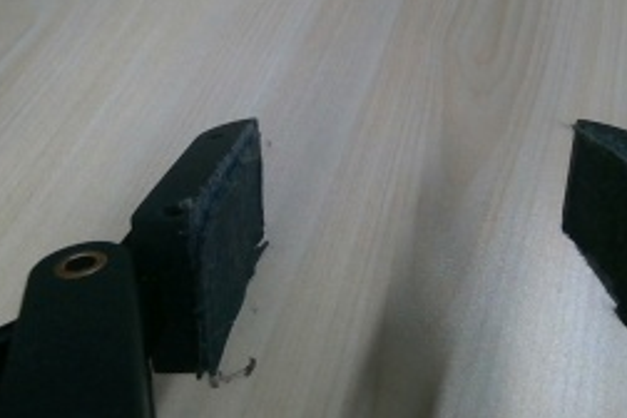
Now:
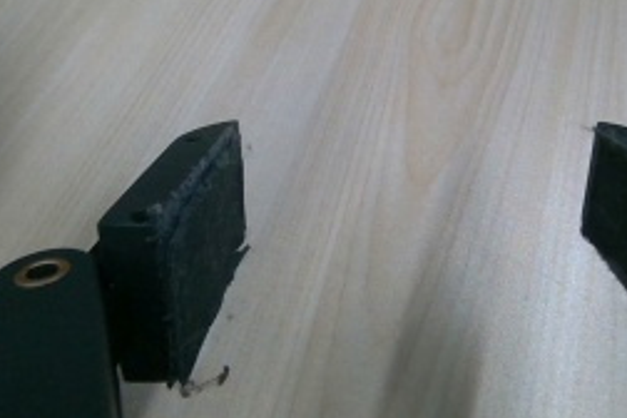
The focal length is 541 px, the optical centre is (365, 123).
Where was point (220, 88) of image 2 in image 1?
[270, 96]
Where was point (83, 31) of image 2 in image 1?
[141, 42]
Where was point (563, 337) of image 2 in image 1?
[594, 326]
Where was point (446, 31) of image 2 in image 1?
[477, 43]
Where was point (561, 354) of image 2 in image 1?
[592, 342]
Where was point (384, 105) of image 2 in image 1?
[422, 112]
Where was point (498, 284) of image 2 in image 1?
[533, 278]
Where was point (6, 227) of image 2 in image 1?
[81, 223]
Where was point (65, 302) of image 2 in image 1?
on the gripper
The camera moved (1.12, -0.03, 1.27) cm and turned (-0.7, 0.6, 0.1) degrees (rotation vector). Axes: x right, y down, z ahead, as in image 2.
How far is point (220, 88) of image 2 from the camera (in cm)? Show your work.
Match in image 1: (270, 96)
Lens distortion: small
With the camera's turn undone = (270, 96) rotated by (0.7, -0.6, -0.1) degrees = (264, 89)
Parallax in x = 264 - 220 = 44 px
Pixels from centre = 264 - 365 = -101 px
Depth = (focal length · move right - pixels from centre · move ahead) / parallax = (541 · 1.12 - (-101) · 1.27) / 44 = (605.92 - (-128.27)) / 44 = 734.19 / 44 = 16.7 cm
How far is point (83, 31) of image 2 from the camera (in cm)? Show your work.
Match in image 1: (141, 42)
Lens distortion: small
With the camera's turn undone = (141, 42) rotated by (0.7, -0.6, -0.1) degrees = (134, 35)
Parallax in x = 134 - 83 = 51 px
Pixels from centre = 134 - 365 = -231 px
Depth = (focal length · move right - pixels from centre · move ahead) / parallax = (541 · 1.12 - (-231) · 1.27) / 51 = (605.92 - (-293.37)) / 51 = 899.29 / 51 = 17.6 cm
